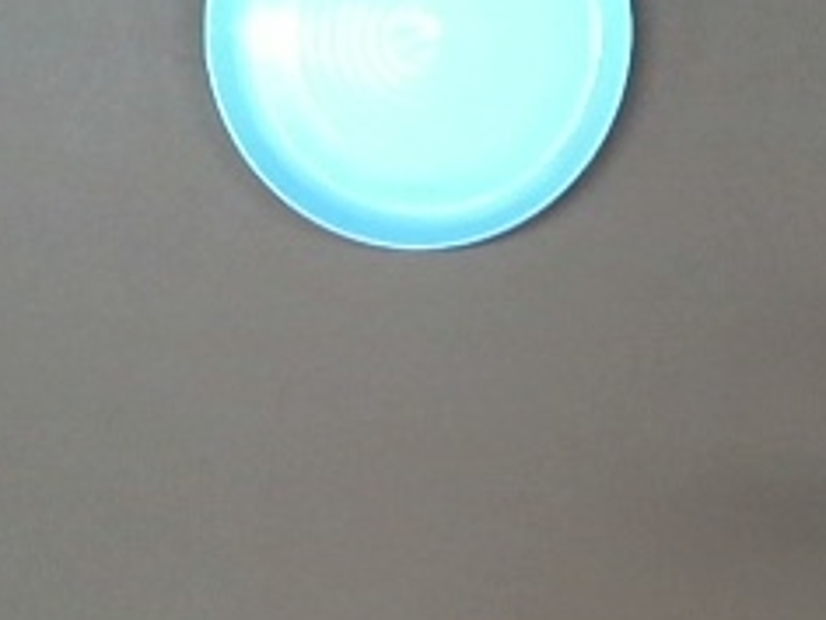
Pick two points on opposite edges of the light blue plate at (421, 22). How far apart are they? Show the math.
Actual span ≈ 18.3 cm
Opposite edges: (208, 29), (631, 29)
Span in the image = 631 - 208 = 423 px
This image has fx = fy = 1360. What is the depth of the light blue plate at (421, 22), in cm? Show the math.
Depth = focal length × actual span / span in the image = 1360 × 18.3 / 423 = 58.8 cm
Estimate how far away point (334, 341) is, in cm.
62.2
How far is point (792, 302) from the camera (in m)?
0.610
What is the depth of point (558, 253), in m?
0.611
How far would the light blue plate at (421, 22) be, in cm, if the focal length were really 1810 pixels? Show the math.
Depth = focal length × actual span / span in the image = 1810 × 18.3 / 423 = 78.3 cm
